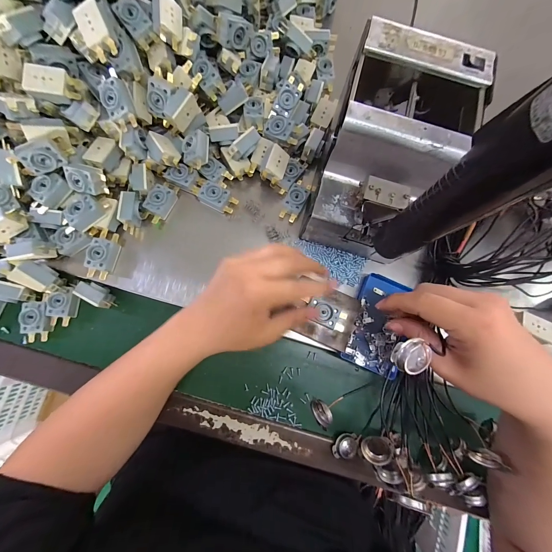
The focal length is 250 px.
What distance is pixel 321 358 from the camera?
33.7 centimetres

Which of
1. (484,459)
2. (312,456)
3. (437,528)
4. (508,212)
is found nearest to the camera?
(484,459)

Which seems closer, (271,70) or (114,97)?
(114,97)

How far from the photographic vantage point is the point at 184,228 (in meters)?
0.337

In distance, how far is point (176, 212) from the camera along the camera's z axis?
34.0cm

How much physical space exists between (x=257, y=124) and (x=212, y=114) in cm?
6.2

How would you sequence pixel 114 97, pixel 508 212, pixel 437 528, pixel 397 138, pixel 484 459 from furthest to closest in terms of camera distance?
pixel 437 528, pixel 508 212, pixel 114 97, pixel 484 459, pixel 397 138

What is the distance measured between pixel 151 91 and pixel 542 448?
505mm

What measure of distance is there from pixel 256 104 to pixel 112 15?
17.1 cm

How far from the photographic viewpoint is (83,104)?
27.8 centimetres

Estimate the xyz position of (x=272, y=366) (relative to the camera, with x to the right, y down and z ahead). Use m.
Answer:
(-0.004, 0.119, 0.331)

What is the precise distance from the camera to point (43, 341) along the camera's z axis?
318 millimetres

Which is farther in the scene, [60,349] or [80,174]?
[60,349]

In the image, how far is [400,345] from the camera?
0.584 ft

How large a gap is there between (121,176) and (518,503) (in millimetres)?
556

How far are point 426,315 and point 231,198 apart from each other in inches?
10.31

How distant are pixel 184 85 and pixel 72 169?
0.162m

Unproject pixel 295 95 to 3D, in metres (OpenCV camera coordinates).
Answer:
(0.026, -0.235, 0.332)

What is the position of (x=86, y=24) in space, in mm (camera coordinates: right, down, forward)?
(-188, -250, 253)

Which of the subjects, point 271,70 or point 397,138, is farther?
point 271,70

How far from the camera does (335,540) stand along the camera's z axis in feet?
0.871

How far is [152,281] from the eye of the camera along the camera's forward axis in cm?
31.9

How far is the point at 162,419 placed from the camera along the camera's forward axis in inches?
11.92
